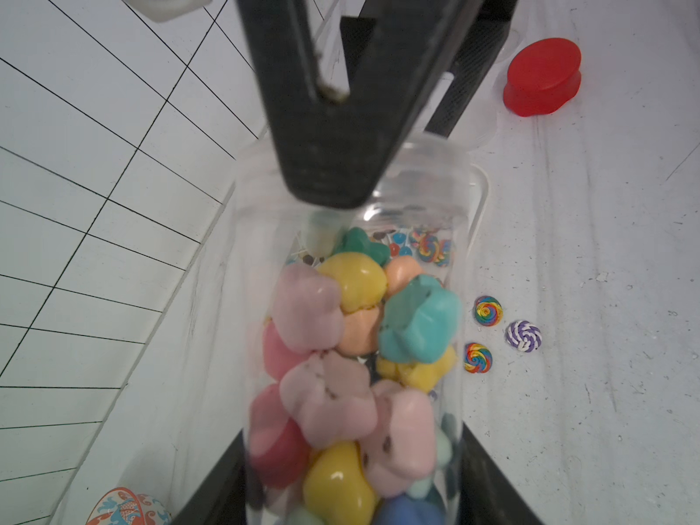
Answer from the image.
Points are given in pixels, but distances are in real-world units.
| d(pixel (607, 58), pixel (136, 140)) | 57 centimeters |
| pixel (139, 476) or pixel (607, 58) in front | pixel (607, 58) |
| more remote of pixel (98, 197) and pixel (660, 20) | pixel (98, 197) |
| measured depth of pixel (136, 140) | 41 centimeters |
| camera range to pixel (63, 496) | 44 centimeters |
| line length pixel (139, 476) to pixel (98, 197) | 35 centimeters |
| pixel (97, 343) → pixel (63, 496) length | 21 centimeters |
